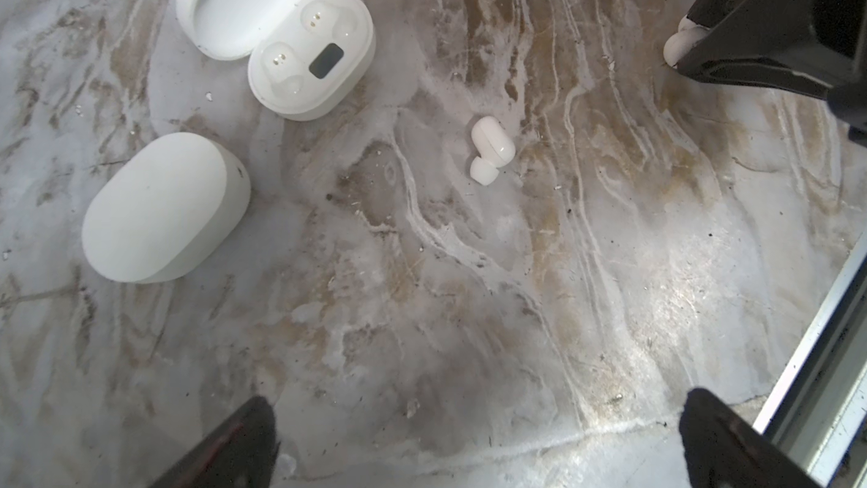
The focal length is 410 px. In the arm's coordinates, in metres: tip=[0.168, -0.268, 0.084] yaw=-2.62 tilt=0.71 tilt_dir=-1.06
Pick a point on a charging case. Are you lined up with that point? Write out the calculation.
Charging case: at (248, 8)
Going straight down, the gripper lands at: (471, 367)
Error right in the image ~ -0.092 m
Error up in the image ~ 0.136 m
Image right, in the arm's axes = (cos(yaw), sin(yaw)) = (cos(-2.62), sin(-2.62)) = (-0.867, -0.498)
Image up, in the arm's axes = (-sin(yaw), cos(yaw)) = (0.498, -0.867)
Move = error right * image right + error up * image up = -0.092 * (-0.867, -0.498) + 0.136 * (0.498, -0.867) = (0.147, -0.072) m
New position = tip + move = (0.168, -0.268) + (0.147, -0.072) = (0.315, -0.340) m
Distance to move = sqrt(0.147**2 + (-0.072)**2) = 0.164 m
Lined up (within 0.02 m)? 0.164 >= 0.02, so no
